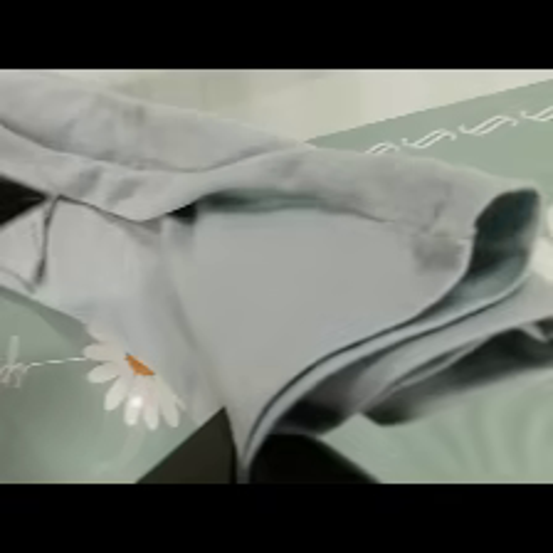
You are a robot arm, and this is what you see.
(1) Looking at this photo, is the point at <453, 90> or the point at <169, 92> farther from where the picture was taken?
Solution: point at <169, 92>
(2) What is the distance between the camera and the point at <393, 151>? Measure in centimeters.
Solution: 37.9
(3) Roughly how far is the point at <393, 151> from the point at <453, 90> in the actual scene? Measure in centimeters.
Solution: 5.1
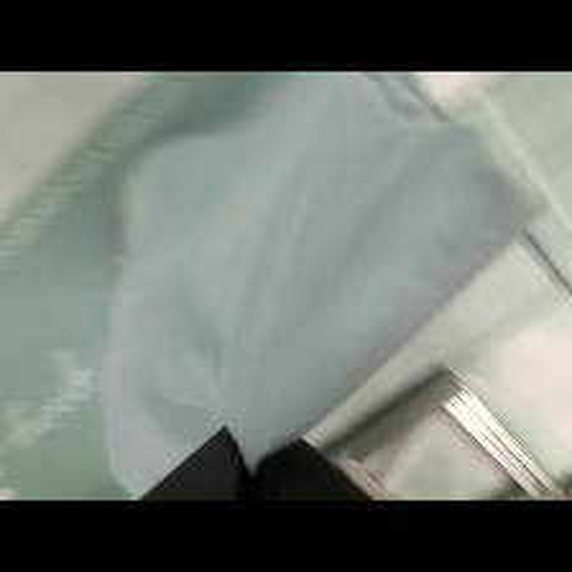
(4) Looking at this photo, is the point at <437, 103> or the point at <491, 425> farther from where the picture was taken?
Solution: point at <491, 425>
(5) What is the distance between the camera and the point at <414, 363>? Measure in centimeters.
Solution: 47.5
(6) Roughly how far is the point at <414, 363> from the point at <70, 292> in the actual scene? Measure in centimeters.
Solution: 28.5
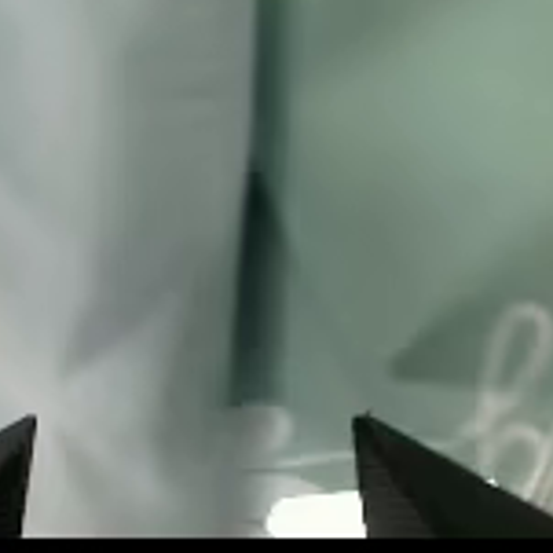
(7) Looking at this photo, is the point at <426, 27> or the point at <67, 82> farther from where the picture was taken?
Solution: point at <67, 82>
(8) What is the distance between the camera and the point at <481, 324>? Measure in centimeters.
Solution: 16.0
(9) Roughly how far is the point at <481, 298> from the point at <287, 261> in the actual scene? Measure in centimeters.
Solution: 4.0
